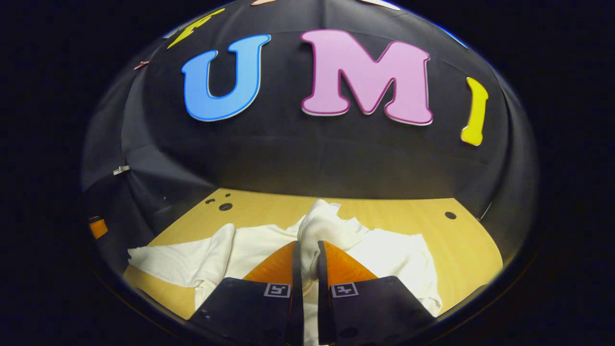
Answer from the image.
Tell me the distance from the viewpoint to the surface at column 413, row 177. Measure in centimeters. Use a full sentence.
The surface at column 413, row 177 has a depth from the camera of 45.1cm.
Need the closer of the surface at column 355, row 210 and the surface at column 358, row 81 to the camera. Use a full sentence.
In the comparison between the surface at column 355, row 210 and the surface at column 358, row 81, the closer to the camera is the surface at column 358, row 81.
What's the straight distance from the surface at column 358, row 81 over to the surface at column 351, row 181 (centimeters)? Use a full sentence.
Taking depth into account, the surface at column 358, row 81 and the surface at column 351, row 181 are 34.8cm apart.
checking depth order, the surface at column 298, row 122 or the surface at column 351, row 181 nearer the camera? Use a full sentence.
Of the surface at column 351, row 181 and the surface at column 298, row 122, the one nearer the lens is the surface at column 298, row 122.
I want to know how far the surface at column 279, row 164 is from the camera. Measure in centimeters. Use a full sentence.
The range from the camera to the surface at column 279, row 164 is 47.9cm.
